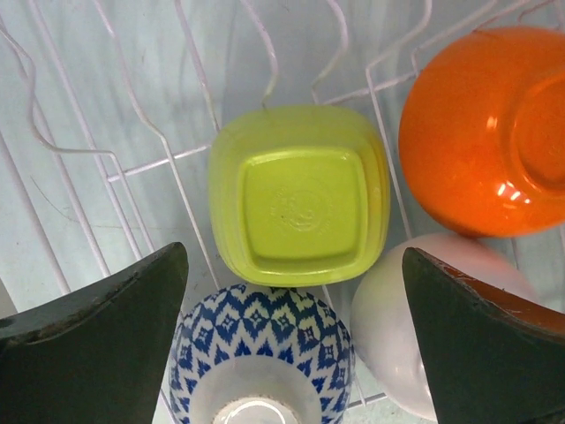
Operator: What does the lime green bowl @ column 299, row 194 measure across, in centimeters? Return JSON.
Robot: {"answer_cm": 8.9}
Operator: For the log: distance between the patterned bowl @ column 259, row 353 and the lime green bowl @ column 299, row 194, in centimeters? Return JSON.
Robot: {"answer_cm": 8.4}
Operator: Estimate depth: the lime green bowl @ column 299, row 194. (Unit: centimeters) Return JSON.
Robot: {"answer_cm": 17.4}
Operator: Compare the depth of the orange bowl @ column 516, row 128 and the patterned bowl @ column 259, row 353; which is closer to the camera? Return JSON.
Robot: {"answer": "orange bowl"}
